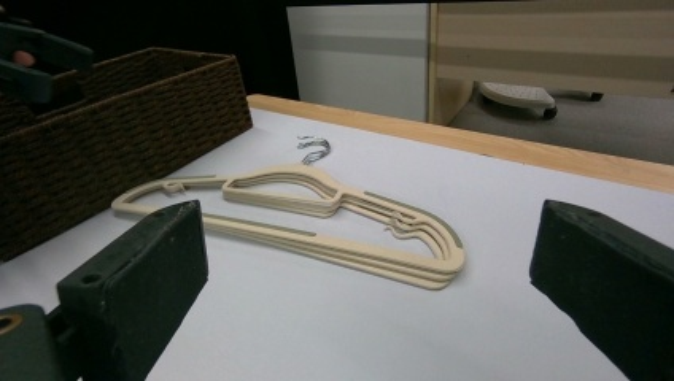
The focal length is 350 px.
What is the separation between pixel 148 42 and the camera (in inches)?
43.91

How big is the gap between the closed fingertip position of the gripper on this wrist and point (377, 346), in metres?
0.176

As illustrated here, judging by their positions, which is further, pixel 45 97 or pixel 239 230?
pixel 239 230

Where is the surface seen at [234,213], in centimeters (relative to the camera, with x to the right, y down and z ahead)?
(-11.9, 2.7, 40.3)

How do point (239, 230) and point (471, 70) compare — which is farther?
point (471, 70)

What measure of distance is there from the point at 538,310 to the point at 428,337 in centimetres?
8.6

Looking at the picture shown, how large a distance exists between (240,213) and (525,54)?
51.89 inches

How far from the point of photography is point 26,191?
1.223ft

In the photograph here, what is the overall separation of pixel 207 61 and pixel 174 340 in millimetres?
458

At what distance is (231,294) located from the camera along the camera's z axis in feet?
1.004

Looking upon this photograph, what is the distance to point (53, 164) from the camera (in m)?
0.384

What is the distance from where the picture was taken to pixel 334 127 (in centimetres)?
55.7

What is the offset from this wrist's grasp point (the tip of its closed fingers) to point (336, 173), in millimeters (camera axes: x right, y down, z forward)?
(-9, -28, 334)

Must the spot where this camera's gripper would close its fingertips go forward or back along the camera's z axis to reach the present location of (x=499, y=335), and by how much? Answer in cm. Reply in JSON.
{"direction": "forward", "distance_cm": 13.3}

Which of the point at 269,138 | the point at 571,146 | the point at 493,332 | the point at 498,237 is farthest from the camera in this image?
the point at 571,146

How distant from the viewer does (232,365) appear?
9.90 inches

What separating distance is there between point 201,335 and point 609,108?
2175mm

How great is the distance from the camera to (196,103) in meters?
0.499

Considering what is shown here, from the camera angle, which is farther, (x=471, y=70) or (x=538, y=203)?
(x=471, y=70)

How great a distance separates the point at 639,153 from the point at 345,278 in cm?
168.1

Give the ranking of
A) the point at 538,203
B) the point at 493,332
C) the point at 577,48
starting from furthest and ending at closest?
the point at 577,48 → the point at 538,203 → the point at 493,332

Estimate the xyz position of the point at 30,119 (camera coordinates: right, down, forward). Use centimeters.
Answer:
(-49.2, -11.3, 55.2)

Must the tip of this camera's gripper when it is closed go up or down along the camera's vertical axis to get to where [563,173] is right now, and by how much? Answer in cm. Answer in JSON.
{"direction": "up", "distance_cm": 2.5}

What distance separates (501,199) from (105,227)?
45.4 centimetres

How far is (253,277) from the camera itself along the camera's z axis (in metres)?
0.319

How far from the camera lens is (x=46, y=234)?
396 millimetres

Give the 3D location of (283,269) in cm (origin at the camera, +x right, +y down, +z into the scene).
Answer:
(-4.9, 7.4, 32.3)
